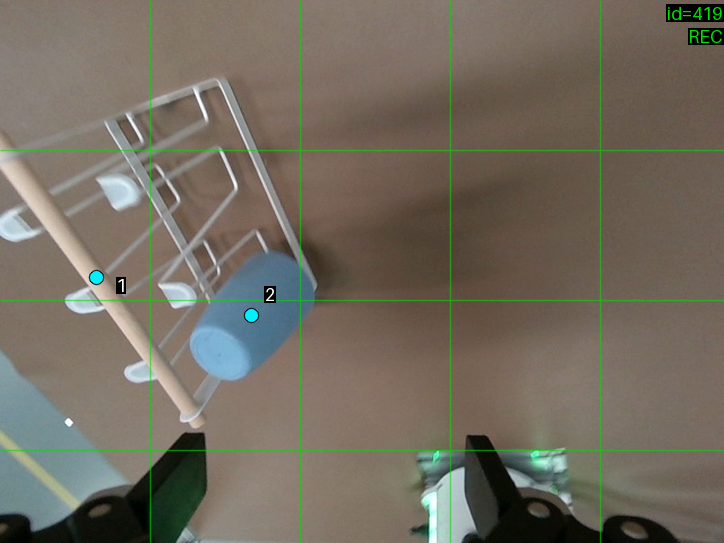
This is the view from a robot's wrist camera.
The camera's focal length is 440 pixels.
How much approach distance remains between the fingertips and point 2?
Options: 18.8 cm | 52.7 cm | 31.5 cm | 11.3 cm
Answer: 18.8 cm
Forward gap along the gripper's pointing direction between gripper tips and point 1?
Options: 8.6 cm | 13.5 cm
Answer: 13.5 cm
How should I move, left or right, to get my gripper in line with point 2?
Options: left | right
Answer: left
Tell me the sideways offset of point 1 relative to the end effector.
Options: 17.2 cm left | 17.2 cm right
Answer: 17.2 cm left
